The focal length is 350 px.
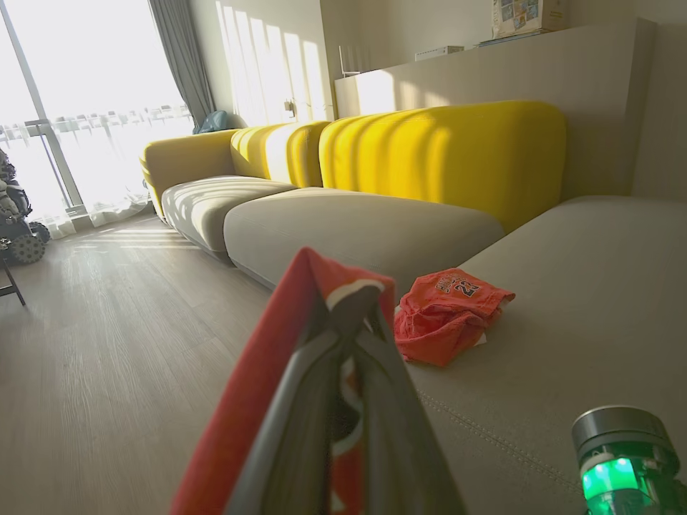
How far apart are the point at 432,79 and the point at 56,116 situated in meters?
3.192

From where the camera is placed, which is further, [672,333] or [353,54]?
[353,54]

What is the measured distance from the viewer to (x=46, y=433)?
0.977 meters

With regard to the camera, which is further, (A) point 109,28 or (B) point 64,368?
(A) point 109,28

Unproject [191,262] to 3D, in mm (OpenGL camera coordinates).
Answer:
(-886, -26, -2058)

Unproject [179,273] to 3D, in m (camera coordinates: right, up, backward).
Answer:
(-0.901, -0.088, -1.939)

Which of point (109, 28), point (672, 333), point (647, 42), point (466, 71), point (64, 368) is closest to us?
point (672, 333)

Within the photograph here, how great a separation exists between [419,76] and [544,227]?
109.2 centimetres

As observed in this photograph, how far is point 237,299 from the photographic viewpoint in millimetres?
1557

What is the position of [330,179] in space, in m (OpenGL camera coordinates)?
(-0.070, 0.427, -1.893)

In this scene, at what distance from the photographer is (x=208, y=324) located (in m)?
1.398

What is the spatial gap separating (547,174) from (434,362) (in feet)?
3.171

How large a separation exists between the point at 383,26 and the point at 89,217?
9.771 feet

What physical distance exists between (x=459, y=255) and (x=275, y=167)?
163.6cm

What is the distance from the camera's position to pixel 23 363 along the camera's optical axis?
1314mm

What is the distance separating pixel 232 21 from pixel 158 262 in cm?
213.6

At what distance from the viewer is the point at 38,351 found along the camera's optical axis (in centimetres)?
138.0

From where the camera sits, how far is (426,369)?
516 mm

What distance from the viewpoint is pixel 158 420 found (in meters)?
0.969

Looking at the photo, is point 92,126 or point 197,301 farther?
point 92,126

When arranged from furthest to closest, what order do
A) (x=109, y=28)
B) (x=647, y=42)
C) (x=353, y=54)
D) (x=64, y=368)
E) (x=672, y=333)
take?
(x=109, y=28)
(x=353, y=54)
(x=64, y=368)
(x=647, y=42)
(x=672, y=333)

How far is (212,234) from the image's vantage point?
183.1cm

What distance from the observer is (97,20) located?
2958 millimetres
